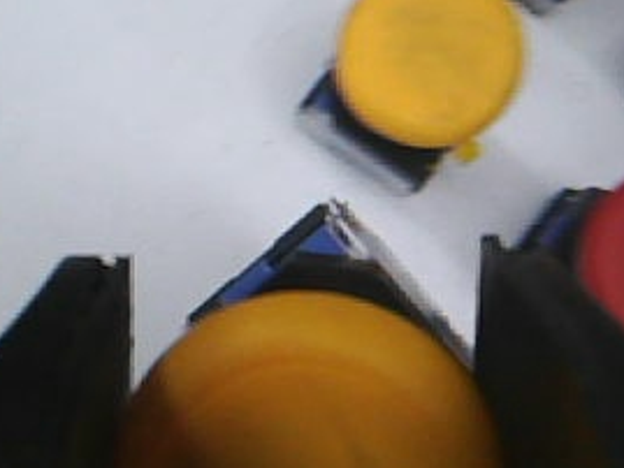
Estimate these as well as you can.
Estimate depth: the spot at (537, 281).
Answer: 11.6 cm.
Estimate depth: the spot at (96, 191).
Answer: 29.0 cm.
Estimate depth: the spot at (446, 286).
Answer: 29.3 cm.
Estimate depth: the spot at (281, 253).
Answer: 17.7 cm.
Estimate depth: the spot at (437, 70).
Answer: 22.0 cm.
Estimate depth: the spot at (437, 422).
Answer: 11.1 cm.
